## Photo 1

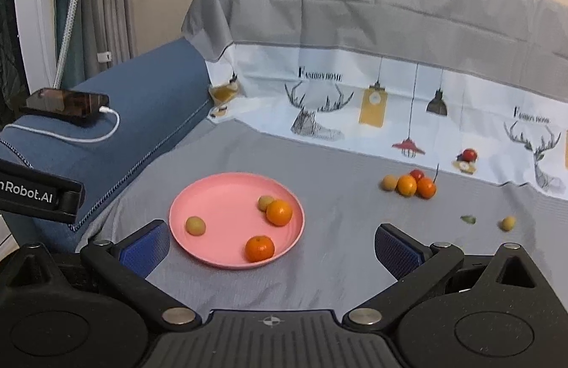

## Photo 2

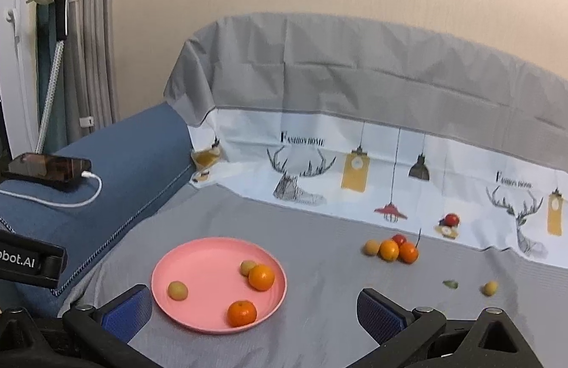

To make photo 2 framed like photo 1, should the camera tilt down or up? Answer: down
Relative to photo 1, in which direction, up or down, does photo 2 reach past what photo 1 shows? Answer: up
